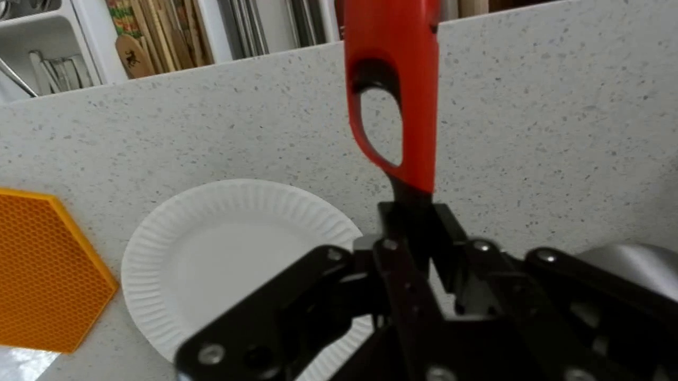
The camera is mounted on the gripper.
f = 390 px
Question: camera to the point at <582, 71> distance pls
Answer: about 281 mm

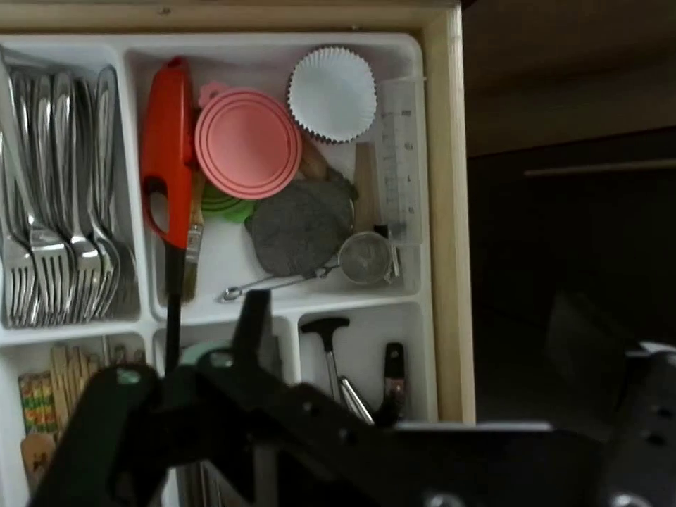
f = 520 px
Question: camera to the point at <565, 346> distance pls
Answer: about 153 mm

